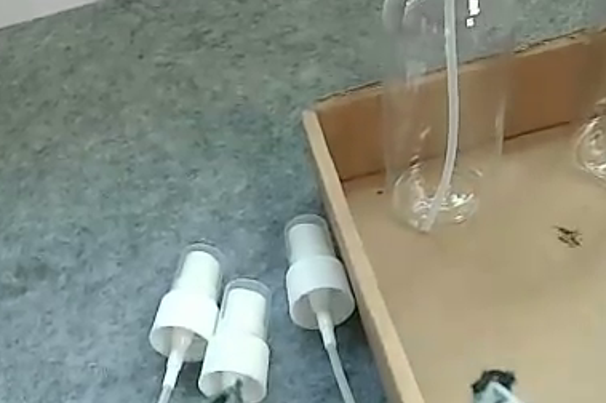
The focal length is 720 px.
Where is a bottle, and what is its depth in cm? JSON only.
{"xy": [448, 8], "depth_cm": 21.3}
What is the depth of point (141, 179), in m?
0.327
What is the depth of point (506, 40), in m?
0.224
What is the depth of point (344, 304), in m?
0.250
